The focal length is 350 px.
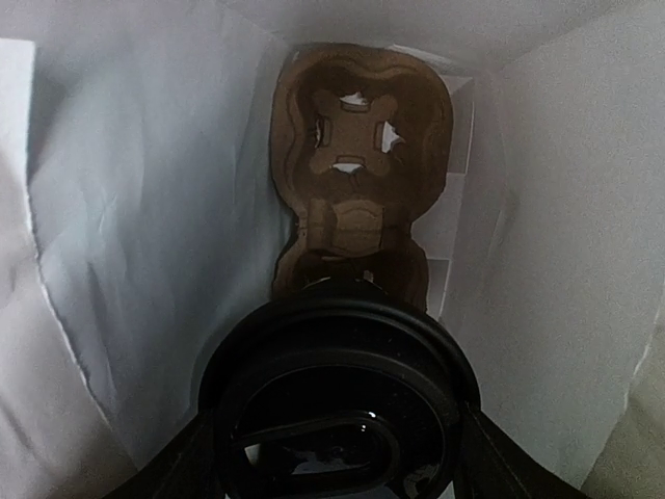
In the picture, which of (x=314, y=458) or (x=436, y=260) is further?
(x=436, y=260)

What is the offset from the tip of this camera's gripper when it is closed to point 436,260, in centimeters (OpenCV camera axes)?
(7.4, -4.3, 15.9)

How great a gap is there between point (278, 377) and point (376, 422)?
0.083ft

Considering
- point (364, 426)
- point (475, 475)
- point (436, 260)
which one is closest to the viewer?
point (475, 475)

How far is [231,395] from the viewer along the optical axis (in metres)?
0.08

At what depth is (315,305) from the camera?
0.09 meters

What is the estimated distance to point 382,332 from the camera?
8.6 centimetres

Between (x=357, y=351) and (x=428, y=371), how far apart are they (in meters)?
0.02

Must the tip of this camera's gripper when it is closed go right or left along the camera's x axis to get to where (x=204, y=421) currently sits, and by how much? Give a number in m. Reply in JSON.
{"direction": "left", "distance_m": 0.033}

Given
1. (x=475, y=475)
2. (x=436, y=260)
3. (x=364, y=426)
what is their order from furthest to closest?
1. (x=436, y=260)
2. (x=364, y=426)
3. (x=475, y=475)

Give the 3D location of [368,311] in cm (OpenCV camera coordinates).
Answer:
(0.9, 1.6, 8.9)

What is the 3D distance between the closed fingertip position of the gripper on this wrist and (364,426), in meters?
0.02

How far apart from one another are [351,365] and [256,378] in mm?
23

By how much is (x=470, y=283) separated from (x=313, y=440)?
174 millimetres

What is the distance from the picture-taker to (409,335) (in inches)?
3.46

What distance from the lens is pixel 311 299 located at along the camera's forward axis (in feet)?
0.29

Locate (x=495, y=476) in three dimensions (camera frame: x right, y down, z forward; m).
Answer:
(0.033, 0.047, 0.056)

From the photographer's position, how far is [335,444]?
0.262 feet

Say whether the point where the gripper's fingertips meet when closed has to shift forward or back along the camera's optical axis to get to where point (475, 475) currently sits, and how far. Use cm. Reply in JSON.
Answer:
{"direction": "back", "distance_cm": 3.6}

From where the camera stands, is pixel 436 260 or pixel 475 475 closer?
pixel 475 475

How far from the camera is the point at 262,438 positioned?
77mm

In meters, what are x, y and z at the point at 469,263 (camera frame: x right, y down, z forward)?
(0.090, 0.011, 0.225)

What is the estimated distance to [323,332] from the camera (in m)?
0.08

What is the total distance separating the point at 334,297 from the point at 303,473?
0.161ft

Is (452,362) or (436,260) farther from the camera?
(436,260)

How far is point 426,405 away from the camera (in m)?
0.08
